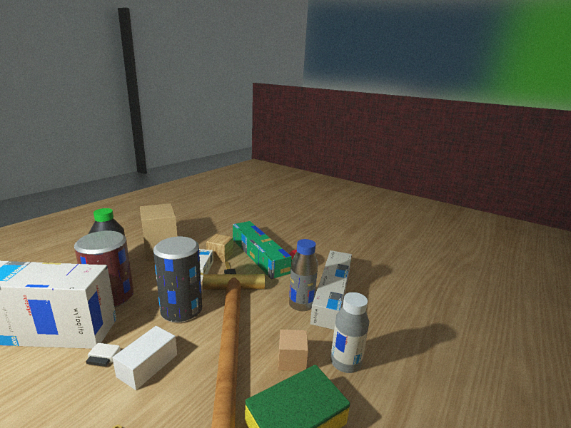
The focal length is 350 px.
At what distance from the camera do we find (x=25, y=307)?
45.8 centimetres

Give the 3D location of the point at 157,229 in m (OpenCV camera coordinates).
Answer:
(-0.254, 0.030, 0.689)

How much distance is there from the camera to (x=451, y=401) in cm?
43.7

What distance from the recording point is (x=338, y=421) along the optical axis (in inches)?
15.27

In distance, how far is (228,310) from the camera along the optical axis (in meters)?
0.539

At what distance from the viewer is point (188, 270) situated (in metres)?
0.513

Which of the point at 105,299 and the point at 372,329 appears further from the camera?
the point at 372,329

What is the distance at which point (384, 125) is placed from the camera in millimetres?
1161

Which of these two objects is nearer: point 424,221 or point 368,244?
point 368,244

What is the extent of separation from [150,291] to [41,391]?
0.711ft

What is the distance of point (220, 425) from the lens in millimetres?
367

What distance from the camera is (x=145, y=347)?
44.9 cm

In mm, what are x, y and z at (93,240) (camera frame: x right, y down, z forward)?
(-302, 42, 547)

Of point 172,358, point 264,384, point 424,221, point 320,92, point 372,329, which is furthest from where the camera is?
point 320,92

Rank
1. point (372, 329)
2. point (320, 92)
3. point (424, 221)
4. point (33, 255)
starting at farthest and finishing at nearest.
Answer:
point (320, 92) → point (424, 221) → point (33, 255) → point (372, 329)

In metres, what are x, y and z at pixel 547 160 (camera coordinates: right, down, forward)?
(0.711, -0.144, 0.941)

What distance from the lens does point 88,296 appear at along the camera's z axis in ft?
1.502

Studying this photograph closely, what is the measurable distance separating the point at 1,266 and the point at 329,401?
1.568 ft

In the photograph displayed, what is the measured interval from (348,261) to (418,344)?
0.195 meters

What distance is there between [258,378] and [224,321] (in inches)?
4.05

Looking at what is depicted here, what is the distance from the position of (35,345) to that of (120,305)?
0.401 ft

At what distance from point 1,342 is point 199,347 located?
27.0 centimetres

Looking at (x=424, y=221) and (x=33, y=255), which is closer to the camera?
(x=33, y=255)
